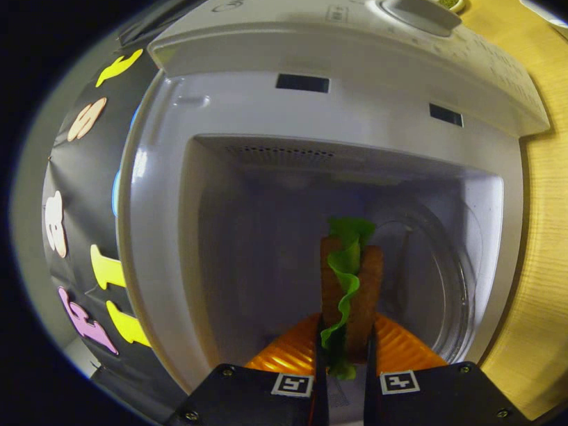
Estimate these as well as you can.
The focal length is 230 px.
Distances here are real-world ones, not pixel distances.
As the crow flies, point (x=300, y=358) to point (x=514, y=277) is 17.8 centimetres.
Point (x=230, y=137) appears at a camera distance of 7.8 centimetres.
In this image, the depth of point (x=405, y=351) is roughly 7.0 centimetres.
The distance of point (x=475, y=192) from point (x=405, y=351) is about 12.7 centimetres.
Measured from the camera, point (x=502, y=242) is 9.1 centimetres away.
Between point (x=300, y=358) and point (x=475, y=192), the object deeper in the scene is point (x=475, y=192).
The depth of point (x=514, y=277) is 9.7 centimetres.
